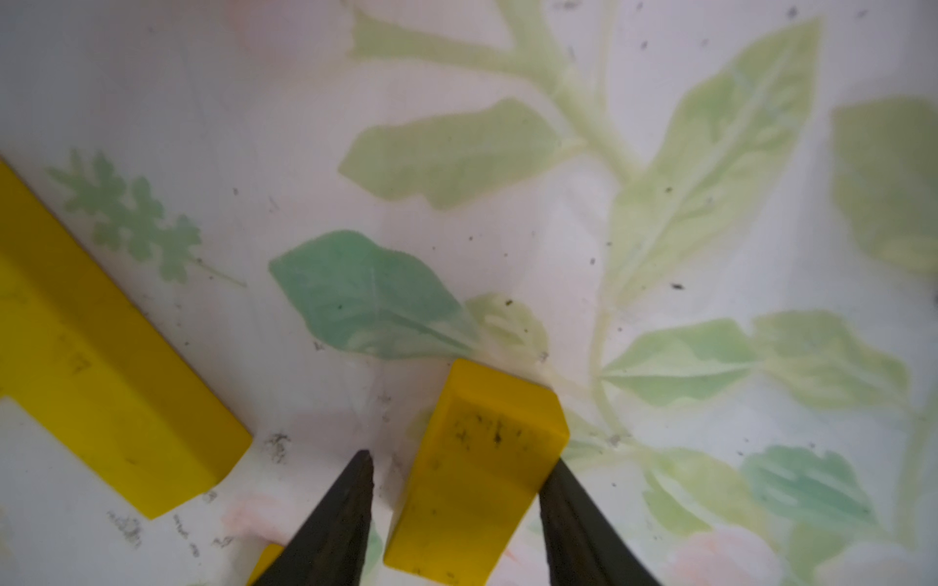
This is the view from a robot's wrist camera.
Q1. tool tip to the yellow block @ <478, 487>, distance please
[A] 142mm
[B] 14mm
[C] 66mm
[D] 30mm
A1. B

